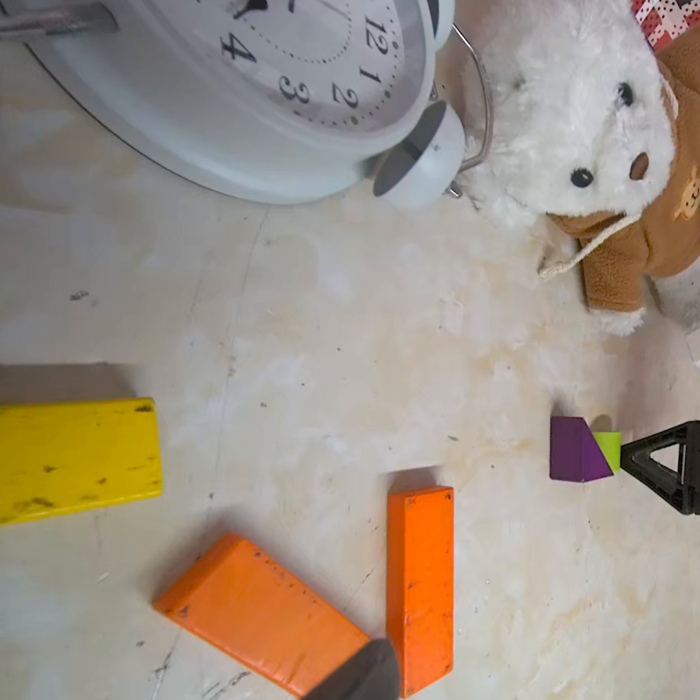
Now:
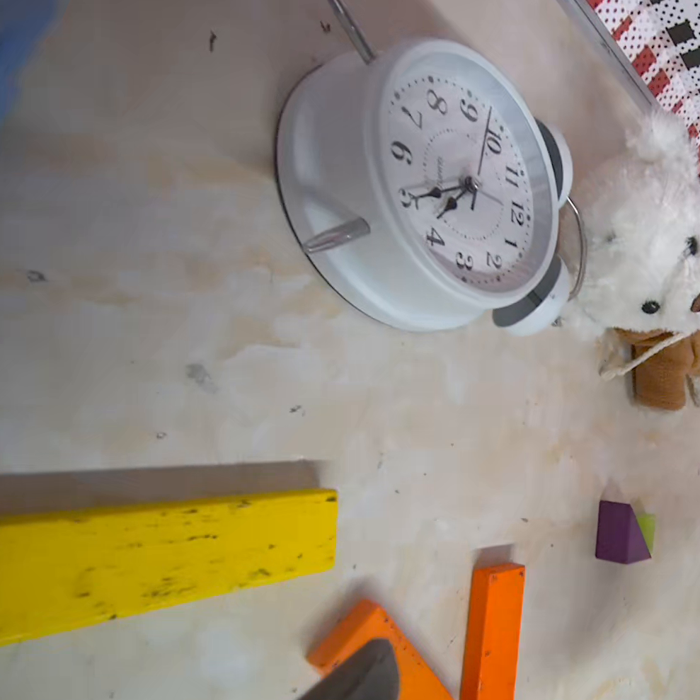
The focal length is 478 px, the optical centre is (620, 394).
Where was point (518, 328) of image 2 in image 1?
[402, 196]
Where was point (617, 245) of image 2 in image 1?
[528, 93]
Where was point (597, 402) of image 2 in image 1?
[538, 305]
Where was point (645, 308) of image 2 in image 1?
[576, 180]
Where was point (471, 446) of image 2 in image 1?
[367, 352]
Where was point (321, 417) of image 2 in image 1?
[125, 308]
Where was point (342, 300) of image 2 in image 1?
[132, 151]
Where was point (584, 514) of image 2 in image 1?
[532, 431]
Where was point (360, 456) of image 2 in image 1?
[199, 360]
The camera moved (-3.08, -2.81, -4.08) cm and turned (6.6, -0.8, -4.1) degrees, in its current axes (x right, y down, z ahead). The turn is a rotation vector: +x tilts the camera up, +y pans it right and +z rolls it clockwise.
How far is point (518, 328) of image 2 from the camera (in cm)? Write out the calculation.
Match in image 1: (402, 196)
Lens distortion: small, but non-square pixels can throw off triangulation
Estimated depth: about 24.9 cm
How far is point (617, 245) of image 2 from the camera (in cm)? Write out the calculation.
Match in image 1: (528, 93)
Lens distortion: small, but non-square pixels can throw off triangulation
Estimated depth: about 29.0 cm
